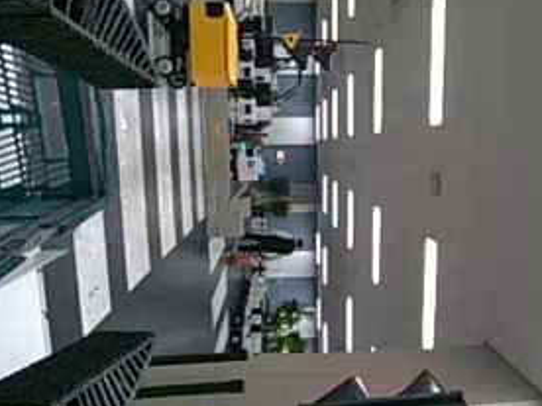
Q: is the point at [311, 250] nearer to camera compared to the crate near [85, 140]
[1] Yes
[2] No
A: [2]
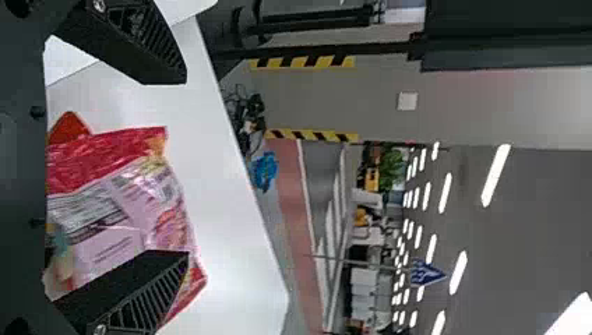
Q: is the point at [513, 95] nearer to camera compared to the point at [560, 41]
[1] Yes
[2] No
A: [2]
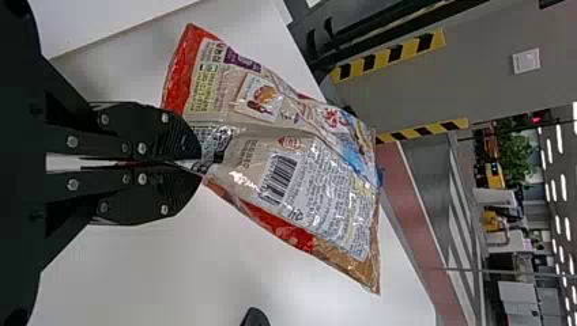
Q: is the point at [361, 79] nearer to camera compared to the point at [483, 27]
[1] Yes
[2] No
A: [2]
